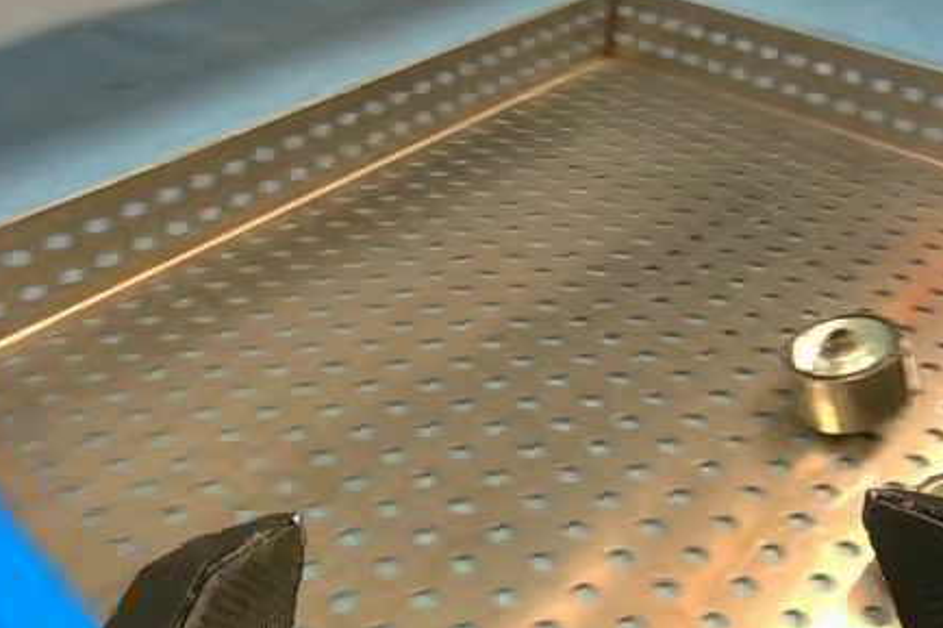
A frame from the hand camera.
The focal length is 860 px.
If this photo were printed mirror-reversed across a two-page spread, which page would the metal roller be on, right or left?
left
After flipping this image so left swaps with right, is the metal roller on the left or right?
left
